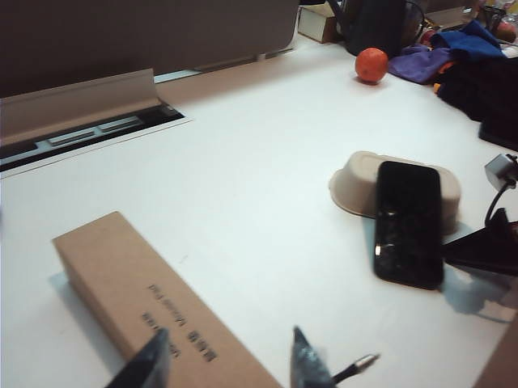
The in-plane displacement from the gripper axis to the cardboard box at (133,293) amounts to 103 millimetres to the left and 144 millimetres down.
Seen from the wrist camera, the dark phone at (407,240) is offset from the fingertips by 179 millimetres to the right.
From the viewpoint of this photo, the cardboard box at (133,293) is 311 millimetres away.
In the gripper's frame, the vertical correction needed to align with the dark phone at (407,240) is 187 millimetres down.
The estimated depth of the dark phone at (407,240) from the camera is 449 millimetres.
